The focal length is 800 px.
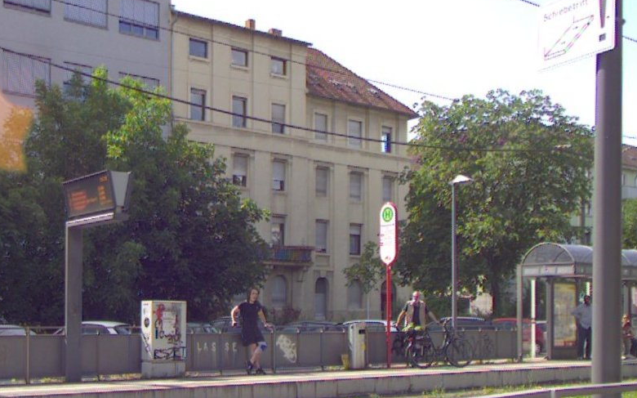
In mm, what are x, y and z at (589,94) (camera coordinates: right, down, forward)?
(1129, -415, 3847)

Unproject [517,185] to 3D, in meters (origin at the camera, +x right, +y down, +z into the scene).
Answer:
(9.64, -0.48, 43.36)

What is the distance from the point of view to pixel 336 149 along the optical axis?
2204 inches

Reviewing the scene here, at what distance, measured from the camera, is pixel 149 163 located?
92.4 ft

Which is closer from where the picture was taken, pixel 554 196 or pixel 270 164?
pixel 554 196

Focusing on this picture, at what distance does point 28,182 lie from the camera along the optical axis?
2443 cm

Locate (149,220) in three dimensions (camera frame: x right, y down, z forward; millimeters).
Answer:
(-6185, 693, 29142)

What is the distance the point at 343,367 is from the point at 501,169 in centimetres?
2801

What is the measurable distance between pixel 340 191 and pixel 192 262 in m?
27.5

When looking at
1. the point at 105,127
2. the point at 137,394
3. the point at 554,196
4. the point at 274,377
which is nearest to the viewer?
the point at 137,394

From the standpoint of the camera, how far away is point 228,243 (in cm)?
2960

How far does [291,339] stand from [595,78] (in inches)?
566

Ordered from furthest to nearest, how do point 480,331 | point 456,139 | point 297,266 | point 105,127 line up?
point 297,266 → point 456,139 → point 105,127 → point 480,331

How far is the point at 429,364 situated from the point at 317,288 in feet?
122

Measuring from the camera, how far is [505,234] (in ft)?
140

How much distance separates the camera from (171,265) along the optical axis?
1152 inches

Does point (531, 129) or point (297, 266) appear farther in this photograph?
point (297, 266)

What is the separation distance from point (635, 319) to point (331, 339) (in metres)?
13.3

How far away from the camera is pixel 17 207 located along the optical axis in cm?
2383

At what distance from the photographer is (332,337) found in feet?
60.8

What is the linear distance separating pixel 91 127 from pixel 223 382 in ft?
58.9

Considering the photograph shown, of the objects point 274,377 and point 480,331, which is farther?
point 480,331

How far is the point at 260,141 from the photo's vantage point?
167 feet
